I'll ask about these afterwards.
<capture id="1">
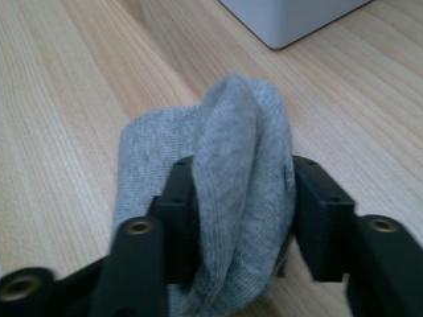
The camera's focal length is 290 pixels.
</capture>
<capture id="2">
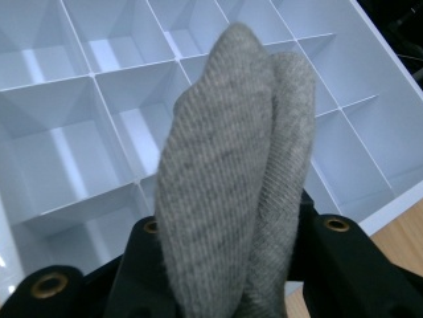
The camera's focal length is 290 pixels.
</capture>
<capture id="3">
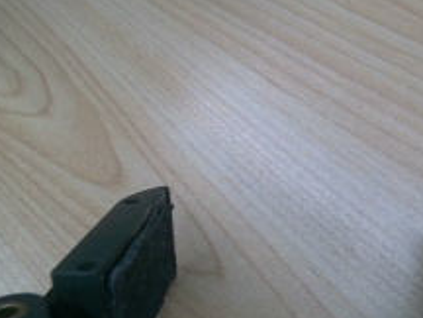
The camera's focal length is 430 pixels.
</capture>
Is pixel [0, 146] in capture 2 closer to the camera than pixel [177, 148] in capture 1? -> no
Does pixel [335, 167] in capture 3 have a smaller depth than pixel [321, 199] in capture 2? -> yes
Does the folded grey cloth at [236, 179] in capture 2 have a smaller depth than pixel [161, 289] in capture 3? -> yes
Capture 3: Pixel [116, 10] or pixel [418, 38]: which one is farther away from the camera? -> pixel [116, 10]
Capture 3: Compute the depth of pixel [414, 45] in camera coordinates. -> roughly 137 millimeters
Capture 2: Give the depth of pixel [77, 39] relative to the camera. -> roughly 181 millimeters
